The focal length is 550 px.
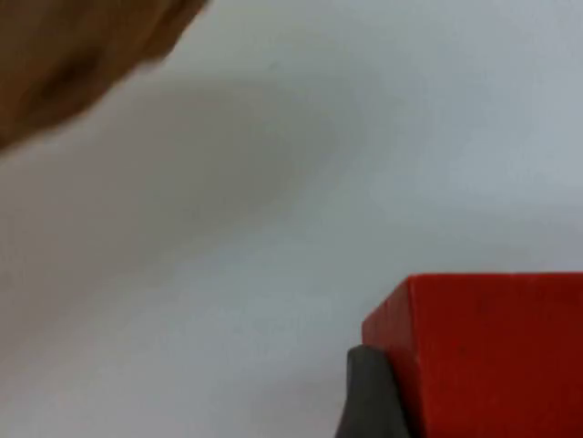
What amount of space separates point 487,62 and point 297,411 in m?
0.19

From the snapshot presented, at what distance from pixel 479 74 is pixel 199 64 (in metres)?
0.13

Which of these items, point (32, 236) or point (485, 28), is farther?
point (485, 28)

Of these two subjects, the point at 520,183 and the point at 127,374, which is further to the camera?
the point at 520,183

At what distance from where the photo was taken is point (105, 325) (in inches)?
8.57

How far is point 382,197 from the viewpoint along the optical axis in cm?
24.6

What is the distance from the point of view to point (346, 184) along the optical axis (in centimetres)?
24.5

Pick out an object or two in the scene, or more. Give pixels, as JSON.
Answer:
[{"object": "red cube", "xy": [492, 352]}, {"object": "basket", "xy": [74, 55]}]

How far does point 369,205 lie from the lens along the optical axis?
244 millimetres

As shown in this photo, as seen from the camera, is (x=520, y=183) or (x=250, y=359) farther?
(x=520, y=183)

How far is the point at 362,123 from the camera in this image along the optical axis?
0.25 m

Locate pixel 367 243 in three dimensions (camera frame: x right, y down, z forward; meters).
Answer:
(0.033, 0.004, 0.240)

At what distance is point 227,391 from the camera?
0.22m

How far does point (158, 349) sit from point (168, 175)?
72 mm

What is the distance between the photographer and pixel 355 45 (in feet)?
0.86

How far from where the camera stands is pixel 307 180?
0.24 meters

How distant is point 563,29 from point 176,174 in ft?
0.68

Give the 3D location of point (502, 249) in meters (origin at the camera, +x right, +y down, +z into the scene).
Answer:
(0.094, 0.006, 0.249)
